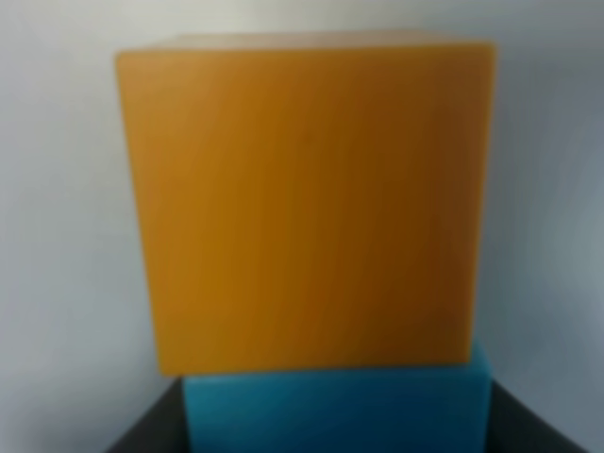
(1) From this vantage point, how far off is the loose orange block at (303,209) in inches? No need to be exact. Spell it out.
Solution: Three inches.
(2) please estimate depth for the surface at (103,401)
Give it in inches. No need to be exact. Spell it out.
Solution: Four inches.
(3) Checking: how far is the cyan block at (335,411) from my camera right now in inches? No need to be exact. Spell it out.
Solution: Three inches.
(4) Estimate the distance from the camera to the surface at (466,438). Give it in inches. No need to be exact. Spell it out.
Solution: Three inches.
(5) Say which is nearer to the lens: the surface at (415,169) or the surface at (569,406).
Solution: The surface at (415,169).
